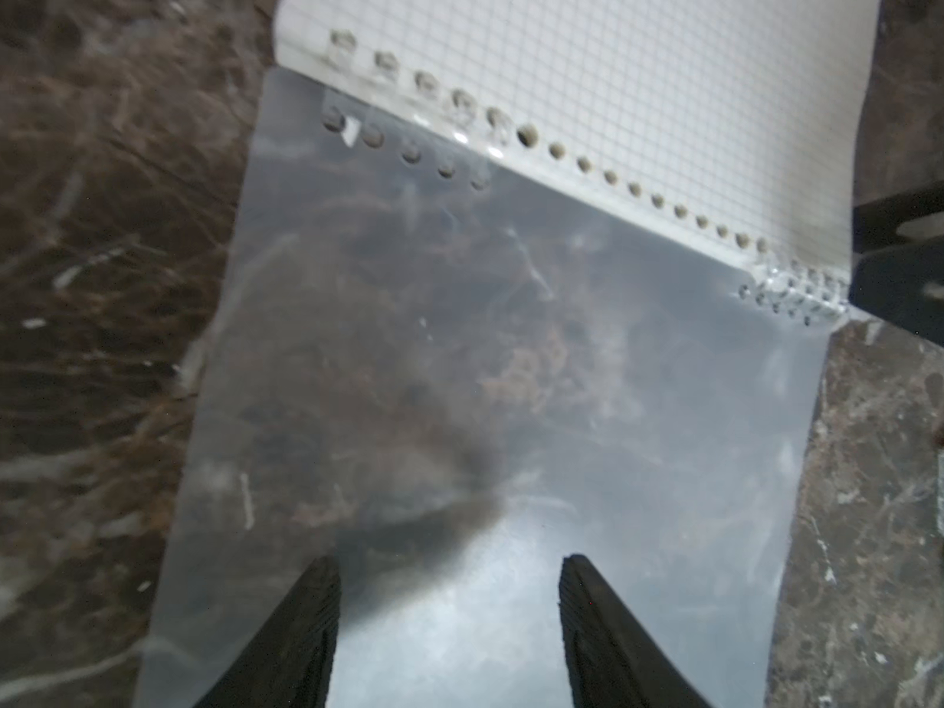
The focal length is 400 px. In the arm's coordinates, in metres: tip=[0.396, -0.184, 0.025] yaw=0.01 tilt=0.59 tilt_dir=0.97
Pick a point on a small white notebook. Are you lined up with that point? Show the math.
Small white notebook: at (694, 107)
Going straight down, the gripper lands at: (431, 550)
Offset right in the image ≈ 0.086 m
Offset up in the image ≈ 0.124 m
Image right, in the arm's axes = (cos(yaw), sin(yaw)) = (cos(0.01), sin(0.01)) = (1.000, 0.010)
Image up, in the arm's axes = (-sin(yaw), cos(yaw)) = (-0.010, 1.000)
Move = offset right × image right + offset up × image up = 0.086 × (1.000, 0.010) + 0.124 × (-0.010, 1.000) = (0.085, 0.125) m
Target = tip + move = (0.396, -0.184) + (0.085, 0.125) = (0.481, -0.059) m
Distance to move = √(0.085² + 0.125²) = 0.151 m
Lined up (within 0.02 m)? 0.151 ≥ 0.02, so no
